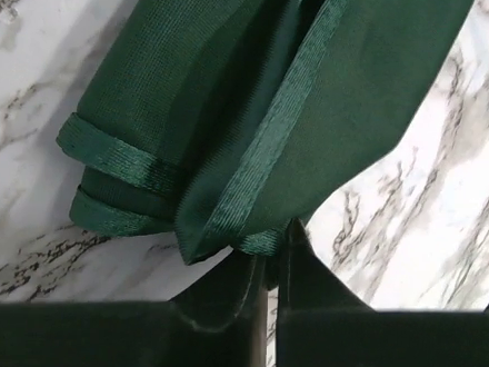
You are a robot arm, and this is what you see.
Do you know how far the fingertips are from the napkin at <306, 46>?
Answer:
About 0.063m
